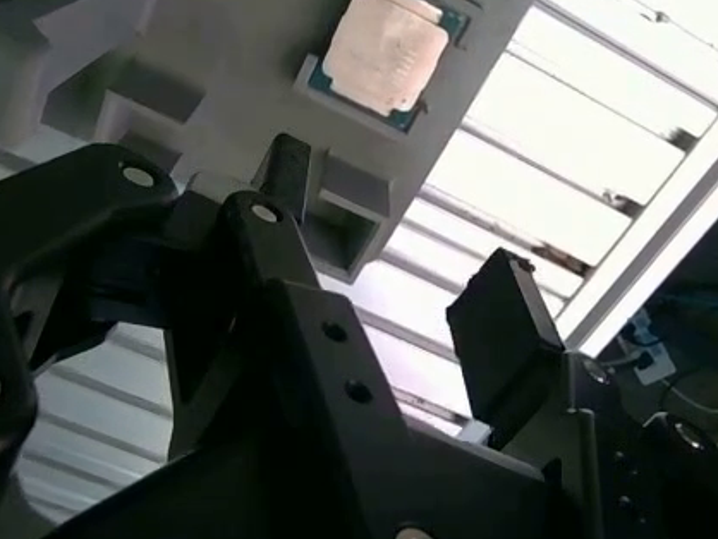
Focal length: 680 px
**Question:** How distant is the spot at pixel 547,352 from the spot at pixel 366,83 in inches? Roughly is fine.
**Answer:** That's roughly 7 inches.

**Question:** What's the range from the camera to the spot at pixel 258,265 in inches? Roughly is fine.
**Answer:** About 4 inches from the camera.

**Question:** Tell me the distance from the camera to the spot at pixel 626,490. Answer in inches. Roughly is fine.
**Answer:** Roughly 3 inches.

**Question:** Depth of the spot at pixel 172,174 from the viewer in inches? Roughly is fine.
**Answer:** I'd estimate 13 inches.

